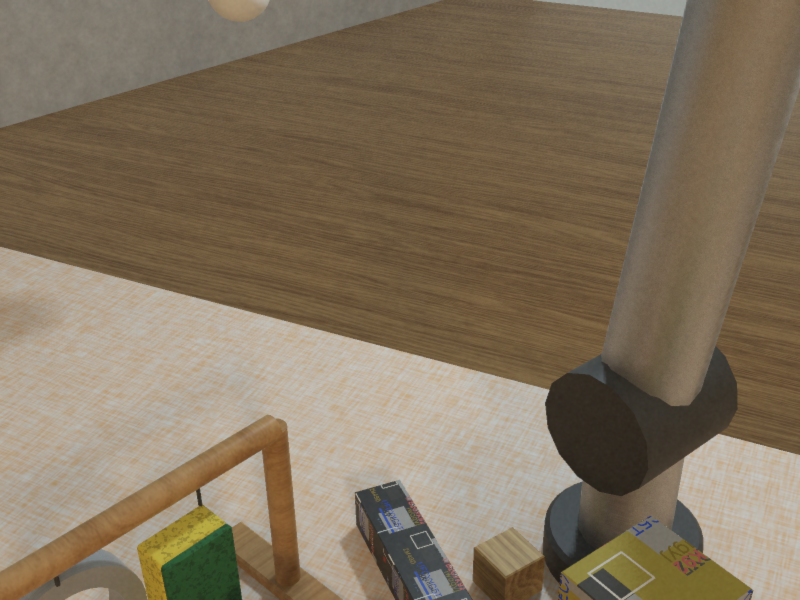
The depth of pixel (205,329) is 1151 mm.
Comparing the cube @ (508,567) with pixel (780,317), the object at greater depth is pixel (780,317).
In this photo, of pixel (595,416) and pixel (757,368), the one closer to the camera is pixel (595,416).
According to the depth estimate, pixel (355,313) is 2545 mm from the camera.
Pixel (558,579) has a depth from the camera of 811 mm.
